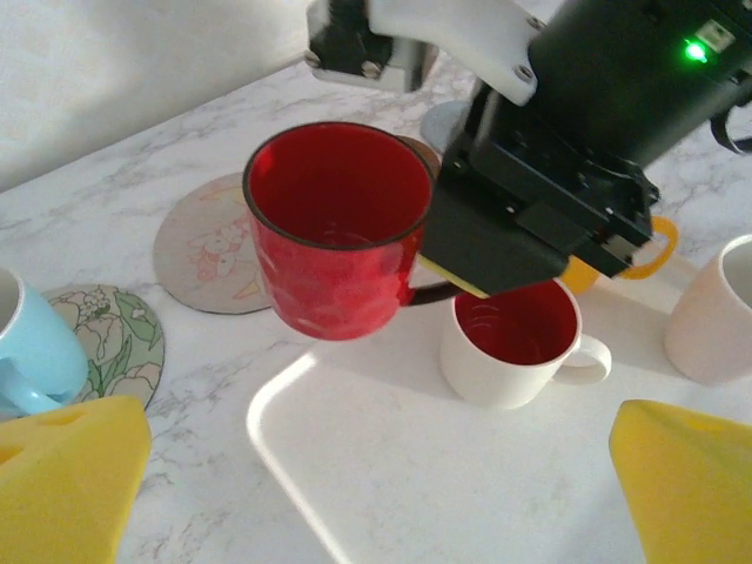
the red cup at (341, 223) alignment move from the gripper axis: left: 2.5 centimeters, then down: 3.8 centimeters
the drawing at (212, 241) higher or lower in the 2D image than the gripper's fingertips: higher
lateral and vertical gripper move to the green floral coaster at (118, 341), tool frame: left: 22.0 centimeters, then down: 16.1 centimeters
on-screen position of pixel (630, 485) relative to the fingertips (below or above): below
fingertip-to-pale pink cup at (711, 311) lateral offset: right: 21.7 centimeters
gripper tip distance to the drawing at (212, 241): 39.0 centimeters
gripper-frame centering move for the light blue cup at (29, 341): left: 22.3 centimeters, then down: 10.4 centimeters
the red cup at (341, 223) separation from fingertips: 20.3 centimeters
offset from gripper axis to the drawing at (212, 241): left: 16.4 centimeters, then down: 11.4 centimeters
